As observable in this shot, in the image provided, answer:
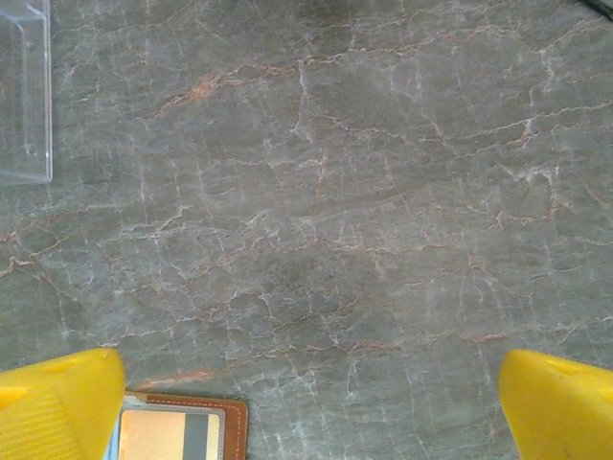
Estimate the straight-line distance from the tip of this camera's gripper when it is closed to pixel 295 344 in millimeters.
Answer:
128

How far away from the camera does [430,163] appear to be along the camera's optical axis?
0.724 feet

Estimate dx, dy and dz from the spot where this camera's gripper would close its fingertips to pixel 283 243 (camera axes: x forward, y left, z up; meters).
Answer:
(0.126, 0.016, 0.025)

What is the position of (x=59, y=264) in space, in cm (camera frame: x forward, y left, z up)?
(22.1, 15.0, -2.2)

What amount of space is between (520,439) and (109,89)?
0.259m

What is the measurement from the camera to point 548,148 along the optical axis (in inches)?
8.66

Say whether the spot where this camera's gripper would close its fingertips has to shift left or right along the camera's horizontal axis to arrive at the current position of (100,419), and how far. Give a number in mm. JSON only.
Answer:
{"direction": "left", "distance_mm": 48}

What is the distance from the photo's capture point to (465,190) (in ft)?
0.720

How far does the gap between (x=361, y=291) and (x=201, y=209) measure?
106mm

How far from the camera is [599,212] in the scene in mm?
217

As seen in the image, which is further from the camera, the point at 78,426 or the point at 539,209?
the point at 539,209

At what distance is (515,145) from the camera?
0.723ft

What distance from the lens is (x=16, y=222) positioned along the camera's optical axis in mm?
223

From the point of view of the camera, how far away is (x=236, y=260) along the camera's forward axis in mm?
220

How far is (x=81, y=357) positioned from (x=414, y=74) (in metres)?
0.218

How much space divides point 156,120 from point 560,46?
248 mm

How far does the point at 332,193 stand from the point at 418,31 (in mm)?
112

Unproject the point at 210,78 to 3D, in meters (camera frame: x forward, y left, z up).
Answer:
(0.226, 0.061, 0.090)

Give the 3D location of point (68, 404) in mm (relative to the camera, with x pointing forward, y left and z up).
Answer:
(74, 48, -35)

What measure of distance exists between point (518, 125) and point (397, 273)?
11.5cm

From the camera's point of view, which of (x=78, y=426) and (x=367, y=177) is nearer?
(x=78, y=426)

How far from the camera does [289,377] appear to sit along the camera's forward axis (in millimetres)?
215

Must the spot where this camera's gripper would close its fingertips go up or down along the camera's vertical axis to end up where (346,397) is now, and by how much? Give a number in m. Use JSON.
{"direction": "down", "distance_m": 0.063}

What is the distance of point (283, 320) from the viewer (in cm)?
21.7
